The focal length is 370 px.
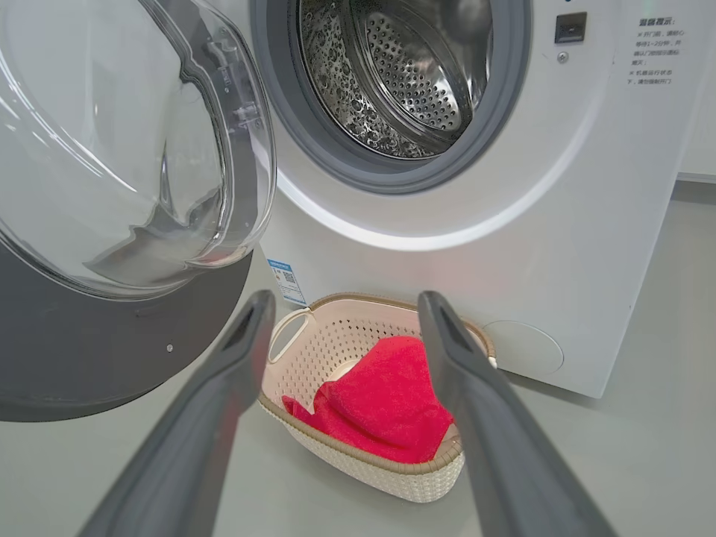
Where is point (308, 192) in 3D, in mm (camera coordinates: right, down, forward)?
(-80, -119, 571)

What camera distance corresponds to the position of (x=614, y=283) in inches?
15.64

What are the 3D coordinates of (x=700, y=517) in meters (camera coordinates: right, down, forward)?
(0.369, 0.266, 0.374)

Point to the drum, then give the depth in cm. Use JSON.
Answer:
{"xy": [399, 74], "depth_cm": 80.2}

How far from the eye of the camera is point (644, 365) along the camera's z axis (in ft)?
1.797

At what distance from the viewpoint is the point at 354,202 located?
538 millimetres

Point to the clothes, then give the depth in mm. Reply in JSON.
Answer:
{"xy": [391, 403], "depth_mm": 468}

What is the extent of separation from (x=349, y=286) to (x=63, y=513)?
1.895ft

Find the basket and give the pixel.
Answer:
[377, 476]

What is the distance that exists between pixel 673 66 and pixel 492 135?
0.482ft

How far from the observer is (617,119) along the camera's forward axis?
318 mm

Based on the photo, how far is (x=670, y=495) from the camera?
397 mm

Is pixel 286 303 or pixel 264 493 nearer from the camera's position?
pixel 264 493

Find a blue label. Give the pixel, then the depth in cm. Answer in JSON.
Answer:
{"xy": [283, 280], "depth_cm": 74.7}

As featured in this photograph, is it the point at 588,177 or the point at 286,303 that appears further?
the point at 286,303

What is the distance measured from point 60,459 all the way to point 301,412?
465mm

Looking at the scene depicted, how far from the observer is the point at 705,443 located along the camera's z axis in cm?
43.7

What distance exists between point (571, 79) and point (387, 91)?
1.847ft

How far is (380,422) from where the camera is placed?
0.456 meters

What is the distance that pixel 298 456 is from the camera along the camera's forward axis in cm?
51.5

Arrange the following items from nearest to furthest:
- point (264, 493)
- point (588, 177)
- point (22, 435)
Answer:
point (588, 177) < point (264, 493) < point (22, 435)
